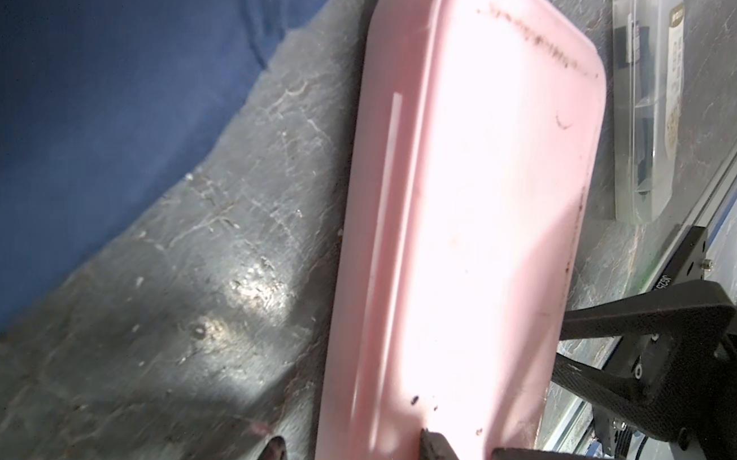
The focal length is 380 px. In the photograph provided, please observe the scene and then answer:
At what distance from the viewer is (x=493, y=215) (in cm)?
10.4

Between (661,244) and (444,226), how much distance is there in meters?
0.291

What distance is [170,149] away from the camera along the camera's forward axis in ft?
0.254

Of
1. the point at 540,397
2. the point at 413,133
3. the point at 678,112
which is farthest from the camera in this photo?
the point at 678,112

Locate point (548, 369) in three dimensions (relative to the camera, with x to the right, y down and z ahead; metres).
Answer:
(0.065, 0.048, 0.137)

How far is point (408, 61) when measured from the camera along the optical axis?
87 millimetres

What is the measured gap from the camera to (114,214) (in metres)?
0.073

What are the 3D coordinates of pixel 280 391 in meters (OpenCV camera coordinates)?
(-0.024, 0.042, 0.101)

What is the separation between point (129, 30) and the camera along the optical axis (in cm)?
7.1

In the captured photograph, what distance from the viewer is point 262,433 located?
100 millimetres

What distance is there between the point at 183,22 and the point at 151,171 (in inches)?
1.12

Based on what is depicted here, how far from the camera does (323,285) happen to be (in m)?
0.106

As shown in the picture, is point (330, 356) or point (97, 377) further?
point (330, 356)

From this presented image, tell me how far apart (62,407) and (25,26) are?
6.4cm

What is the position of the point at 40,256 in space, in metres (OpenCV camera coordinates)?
(-0.059, 0.005, 0.066)

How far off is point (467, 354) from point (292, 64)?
0.084 m

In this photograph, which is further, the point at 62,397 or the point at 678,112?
the point at 678,112

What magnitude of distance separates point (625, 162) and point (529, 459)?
0.555 feet

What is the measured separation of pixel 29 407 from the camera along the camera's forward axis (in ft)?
0.222

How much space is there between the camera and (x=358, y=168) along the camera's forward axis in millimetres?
100

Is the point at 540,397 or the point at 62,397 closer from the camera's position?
the point at 62,397

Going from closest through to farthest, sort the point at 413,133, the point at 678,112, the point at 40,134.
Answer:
the point at 40,134
the point at 413,133
the point at 678,112

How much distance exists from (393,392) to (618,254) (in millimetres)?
219
